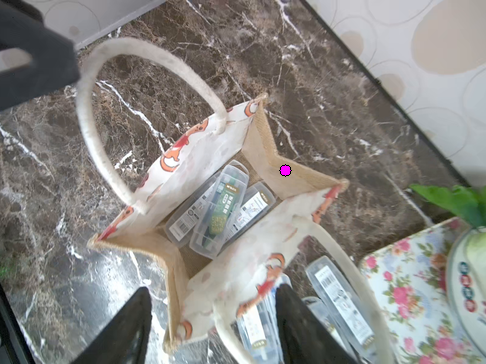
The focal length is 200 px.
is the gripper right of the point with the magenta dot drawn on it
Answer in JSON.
{"estimate": false}
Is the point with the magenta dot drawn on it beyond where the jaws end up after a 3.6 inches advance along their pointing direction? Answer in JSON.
{"estimate": true}
